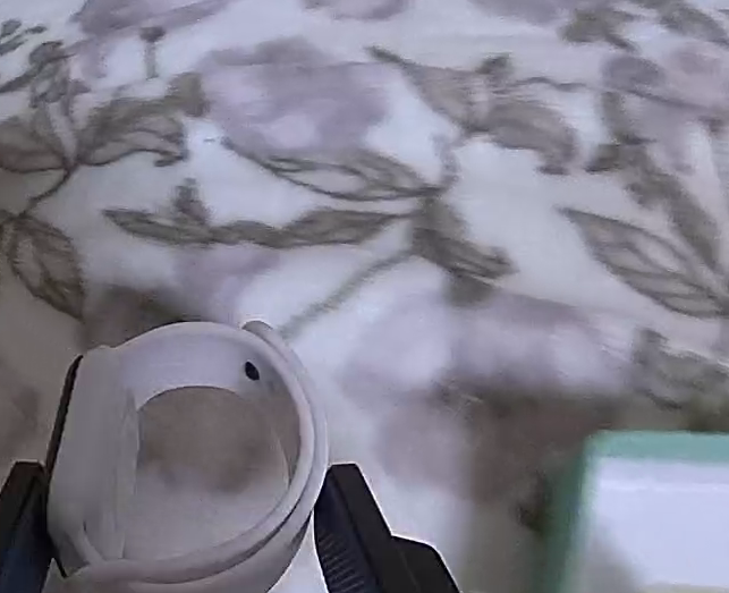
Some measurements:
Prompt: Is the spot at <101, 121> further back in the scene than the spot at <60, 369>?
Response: Yes

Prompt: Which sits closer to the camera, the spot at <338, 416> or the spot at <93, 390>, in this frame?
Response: The spot at <93, 390>

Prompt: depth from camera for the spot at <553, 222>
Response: 0.215m

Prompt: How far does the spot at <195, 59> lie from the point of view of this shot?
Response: 0.235m

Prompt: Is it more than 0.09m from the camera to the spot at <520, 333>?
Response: Yes

